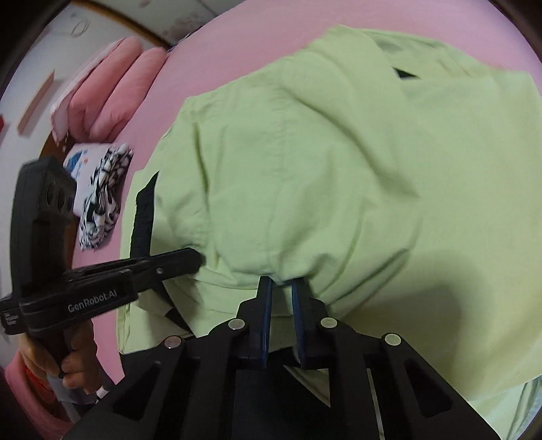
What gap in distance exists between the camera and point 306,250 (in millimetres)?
114

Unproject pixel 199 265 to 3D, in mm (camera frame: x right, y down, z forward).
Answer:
(-62, 28, 160)

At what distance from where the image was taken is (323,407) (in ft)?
0.34

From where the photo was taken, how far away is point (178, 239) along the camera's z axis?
0.17 metres

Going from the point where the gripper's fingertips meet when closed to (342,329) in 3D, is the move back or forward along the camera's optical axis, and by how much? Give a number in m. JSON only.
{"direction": "back", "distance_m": 0.056}

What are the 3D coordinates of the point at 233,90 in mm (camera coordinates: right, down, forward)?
(-47, -156, 189)

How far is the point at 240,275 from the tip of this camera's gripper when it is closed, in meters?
0.03

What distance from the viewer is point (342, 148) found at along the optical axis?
0.12 meters

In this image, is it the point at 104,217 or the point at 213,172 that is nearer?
the point at 213,172

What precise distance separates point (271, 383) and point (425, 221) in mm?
153

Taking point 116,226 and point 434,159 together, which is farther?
point 116,226

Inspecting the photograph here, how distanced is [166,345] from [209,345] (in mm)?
17

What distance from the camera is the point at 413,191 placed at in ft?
0.35

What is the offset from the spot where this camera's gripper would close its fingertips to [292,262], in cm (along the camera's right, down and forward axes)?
(0.8, -1.9, -1.4)

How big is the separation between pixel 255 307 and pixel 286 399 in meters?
0.09

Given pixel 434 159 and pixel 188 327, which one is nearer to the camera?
pixel 434 159

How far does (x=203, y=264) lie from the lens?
16.1 cm

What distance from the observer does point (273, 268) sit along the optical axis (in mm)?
119

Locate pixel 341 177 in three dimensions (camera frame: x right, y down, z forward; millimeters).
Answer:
(41, -33, 120)

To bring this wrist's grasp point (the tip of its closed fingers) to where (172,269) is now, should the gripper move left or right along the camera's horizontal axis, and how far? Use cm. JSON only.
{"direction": "left", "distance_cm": 8.1}

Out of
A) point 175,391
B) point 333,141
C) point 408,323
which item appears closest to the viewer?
point 175,391

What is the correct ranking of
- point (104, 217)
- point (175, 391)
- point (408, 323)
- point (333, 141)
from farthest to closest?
point (104, 217), point (333, 141), point (408, 323), point (175, 391)

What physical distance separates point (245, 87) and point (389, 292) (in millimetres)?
227

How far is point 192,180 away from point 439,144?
0.20 m

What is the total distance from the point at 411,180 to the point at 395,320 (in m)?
0.08

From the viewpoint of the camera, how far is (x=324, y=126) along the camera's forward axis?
5.42 inches

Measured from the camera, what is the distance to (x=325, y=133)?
135 mm
